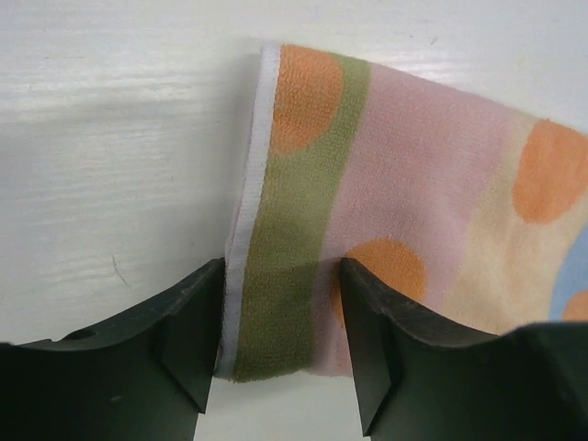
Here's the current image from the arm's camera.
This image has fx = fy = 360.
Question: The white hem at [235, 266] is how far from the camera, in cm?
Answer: Roughly 13.3 centimetres.

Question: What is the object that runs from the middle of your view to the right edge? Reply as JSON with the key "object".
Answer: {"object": "cloth"}

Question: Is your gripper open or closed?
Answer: My gripper is open, with a clear gap between its fingers.

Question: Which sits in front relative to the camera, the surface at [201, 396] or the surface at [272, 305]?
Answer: That would be the surface at [201, 396].

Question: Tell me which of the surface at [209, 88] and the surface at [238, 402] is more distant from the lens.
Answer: Looks like the surface at [238, 402].

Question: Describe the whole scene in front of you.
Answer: A soft cloth with green, pink, beige and blue stripes and orange round spots lies on a plain, pale surface. It has a white edge on its left side. Two dark gripper fingers reach in from the bottom of the view, over the lower part of the cloth.

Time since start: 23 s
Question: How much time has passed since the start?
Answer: 23 seconds have passed since the start.

